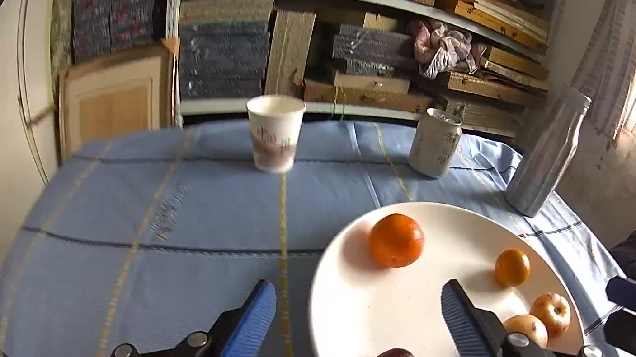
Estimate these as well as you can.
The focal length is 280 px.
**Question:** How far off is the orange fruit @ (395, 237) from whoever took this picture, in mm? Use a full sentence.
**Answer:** The orange fruit @ (395, 237) appears at a camera distance of 227 millimetres.

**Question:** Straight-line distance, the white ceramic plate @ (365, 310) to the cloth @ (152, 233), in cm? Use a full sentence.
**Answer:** Measured point to point, the white ceramic plate @ (365, 310) and the cloth @ (152, 233) are 22 centimetres apart.

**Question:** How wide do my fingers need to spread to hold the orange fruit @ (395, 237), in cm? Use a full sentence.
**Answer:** The orange fruit @ (395, 237) measures 5 centimetres across.

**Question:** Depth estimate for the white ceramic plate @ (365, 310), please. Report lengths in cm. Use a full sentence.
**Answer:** The white ceramic plate @ (365, 310) appears at a camera distance of 21 centimetres.

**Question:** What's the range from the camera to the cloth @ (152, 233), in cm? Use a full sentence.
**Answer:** The estimated depth of the cloth @ (152, 233) from the camera is 23 centimetres.

